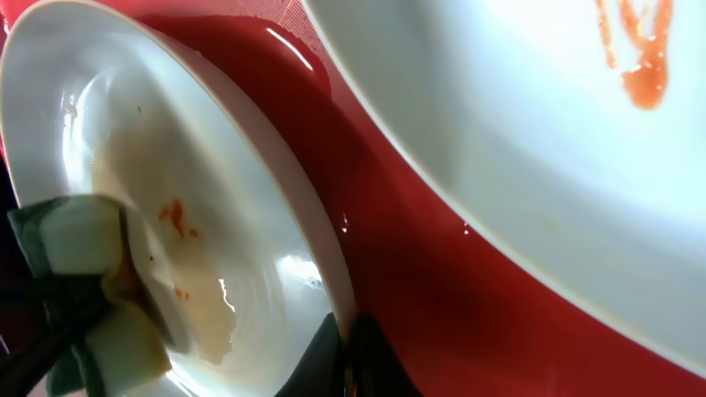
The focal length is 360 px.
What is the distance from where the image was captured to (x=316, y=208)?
0.10m

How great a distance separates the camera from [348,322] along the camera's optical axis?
0.283 feet

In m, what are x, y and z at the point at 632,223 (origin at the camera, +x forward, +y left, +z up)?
(0.063, -0.050, -0.005)

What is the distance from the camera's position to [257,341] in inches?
5.06

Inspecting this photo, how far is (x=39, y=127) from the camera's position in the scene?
0.15 meters

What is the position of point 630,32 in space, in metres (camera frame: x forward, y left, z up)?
(0.055, -0.044, 0.026)

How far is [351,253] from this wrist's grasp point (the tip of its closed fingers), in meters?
0.02

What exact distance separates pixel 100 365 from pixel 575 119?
7.03 inches

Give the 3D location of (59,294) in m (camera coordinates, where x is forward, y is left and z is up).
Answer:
(0.139, 0.115, -0.039)

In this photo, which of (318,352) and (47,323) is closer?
(318,352)

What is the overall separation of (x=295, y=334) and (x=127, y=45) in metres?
0.11

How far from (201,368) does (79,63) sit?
0.429 feet

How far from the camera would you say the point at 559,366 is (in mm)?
78

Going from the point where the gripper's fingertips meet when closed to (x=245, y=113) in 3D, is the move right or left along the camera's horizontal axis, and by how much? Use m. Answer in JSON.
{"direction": "left", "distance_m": 0.027}

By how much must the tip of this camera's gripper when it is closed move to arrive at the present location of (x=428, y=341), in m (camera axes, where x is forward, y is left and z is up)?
(0.000, -0.021, -0.004)

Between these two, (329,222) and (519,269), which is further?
(329,222)

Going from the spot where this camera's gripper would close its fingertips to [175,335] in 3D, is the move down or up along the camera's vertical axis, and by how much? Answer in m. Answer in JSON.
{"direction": "down", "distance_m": 0.026}

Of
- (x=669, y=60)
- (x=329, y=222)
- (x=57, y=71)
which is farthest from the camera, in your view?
(x=57, y=71)

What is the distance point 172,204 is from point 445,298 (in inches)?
3.96

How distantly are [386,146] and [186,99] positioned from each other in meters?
0.07

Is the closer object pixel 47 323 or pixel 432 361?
pixel 432 361

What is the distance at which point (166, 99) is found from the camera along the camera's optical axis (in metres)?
0.12

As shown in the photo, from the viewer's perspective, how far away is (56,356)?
0.13 m

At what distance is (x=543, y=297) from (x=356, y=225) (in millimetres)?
46

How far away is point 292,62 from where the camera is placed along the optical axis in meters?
0.09

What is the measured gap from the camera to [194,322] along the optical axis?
5.76 inches

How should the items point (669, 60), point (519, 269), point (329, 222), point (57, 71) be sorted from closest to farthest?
point (669, 60) < point (519, 269) < point (329, 222) < point (57, 71)
